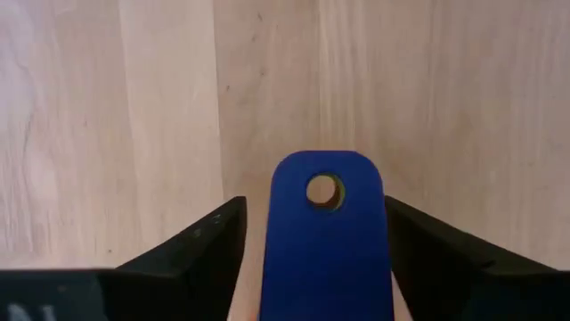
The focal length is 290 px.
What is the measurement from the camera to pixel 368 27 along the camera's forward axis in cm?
12.5

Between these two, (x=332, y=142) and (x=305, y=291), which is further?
(x=332, y=142)

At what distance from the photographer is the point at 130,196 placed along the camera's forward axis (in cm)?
15.3

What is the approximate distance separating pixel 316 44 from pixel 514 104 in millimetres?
89

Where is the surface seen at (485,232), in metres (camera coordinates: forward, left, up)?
(0.131, -0.091, -0.032)

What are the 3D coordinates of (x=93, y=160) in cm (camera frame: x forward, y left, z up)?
(15.3, 10.4, 0.1)

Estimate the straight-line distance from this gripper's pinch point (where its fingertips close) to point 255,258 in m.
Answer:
0.06

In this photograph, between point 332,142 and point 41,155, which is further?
point 41,155

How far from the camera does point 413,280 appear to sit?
0.273 feet

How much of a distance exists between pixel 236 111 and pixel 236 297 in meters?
0.10

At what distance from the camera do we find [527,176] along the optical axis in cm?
12.5

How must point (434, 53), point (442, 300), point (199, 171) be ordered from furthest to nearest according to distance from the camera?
1. point (199, 171)
2. point (434, 53)
3. point (442, 300)

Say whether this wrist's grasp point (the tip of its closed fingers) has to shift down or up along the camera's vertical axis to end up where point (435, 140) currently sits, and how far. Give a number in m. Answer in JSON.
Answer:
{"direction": "up", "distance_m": 0.029}

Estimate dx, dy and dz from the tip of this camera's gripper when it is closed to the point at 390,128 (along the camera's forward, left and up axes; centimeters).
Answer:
(2.0, -3.6, 3.5)

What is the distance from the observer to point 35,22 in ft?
0.48

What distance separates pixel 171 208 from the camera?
0.15 meters

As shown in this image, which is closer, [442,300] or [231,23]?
[442,300]

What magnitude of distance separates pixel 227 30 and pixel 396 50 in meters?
0.08

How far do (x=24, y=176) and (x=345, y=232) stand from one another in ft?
0.60

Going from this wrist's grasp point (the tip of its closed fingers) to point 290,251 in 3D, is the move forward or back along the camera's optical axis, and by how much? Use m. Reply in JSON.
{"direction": "back", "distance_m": 0.026}

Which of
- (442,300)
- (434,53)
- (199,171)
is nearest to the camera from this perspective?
(442,300)

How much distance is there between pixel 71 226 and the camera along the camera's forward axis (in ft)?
0.53

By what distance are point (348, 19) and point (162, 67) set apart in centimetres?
9.0

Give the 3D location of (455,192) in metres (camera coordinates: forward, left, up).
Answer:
(0.130, -0.076, -0.013)

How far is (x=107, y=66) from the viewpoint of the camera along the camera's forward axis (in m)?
0.14

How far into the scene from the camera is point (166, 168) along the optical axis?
0.486ft

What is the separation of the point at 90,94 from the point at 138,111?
0.03m
